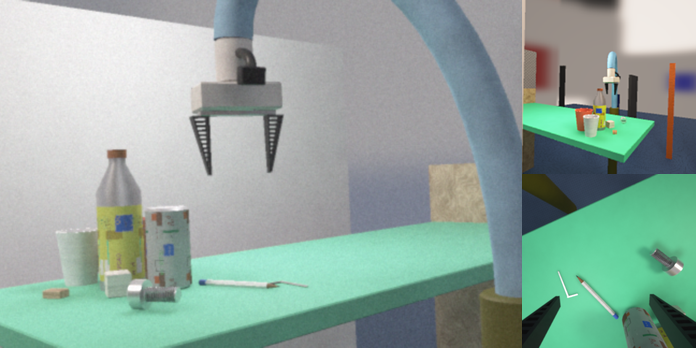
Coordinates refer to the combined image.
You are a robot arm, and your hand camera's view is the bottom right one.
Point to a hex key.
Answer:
(564, 287)

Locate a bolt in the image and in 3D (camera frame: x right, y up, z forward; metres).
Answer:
(668,263), at (0.117, -0.005, 0.260)

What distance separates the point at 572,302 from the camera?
0.298 metres

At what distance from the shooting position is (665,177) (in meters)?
0.252

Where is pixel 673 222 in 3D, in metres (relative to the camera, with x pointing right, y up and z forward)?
(0.132, 0.078, 0.271)

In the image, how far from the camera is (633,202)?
0.850ft

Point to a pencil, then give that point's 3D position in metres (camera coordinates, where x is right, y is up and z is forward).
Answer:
(598, 298), at (-0.024, -0.083, 0.289)

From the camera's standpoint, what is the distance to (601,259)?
0.280 m

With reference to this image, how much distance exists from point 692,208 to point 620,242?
0.158 meters

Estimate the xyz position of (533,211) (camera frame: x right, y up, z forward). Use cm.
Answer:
(-57.0, 37.5, 95.8)

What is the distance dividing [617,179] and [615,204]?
2.738ft

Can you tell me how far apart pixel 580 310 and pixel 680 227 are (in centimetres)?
28.5

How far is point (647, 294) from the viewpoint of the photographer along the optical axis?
0.302 meters

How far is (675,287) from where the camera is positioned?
0.300 metres

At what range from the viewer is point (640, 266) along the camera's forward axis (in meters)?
0.287

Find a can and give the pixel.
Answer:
(641, 330)

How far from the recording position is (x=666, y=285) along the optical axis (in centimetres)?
29.9
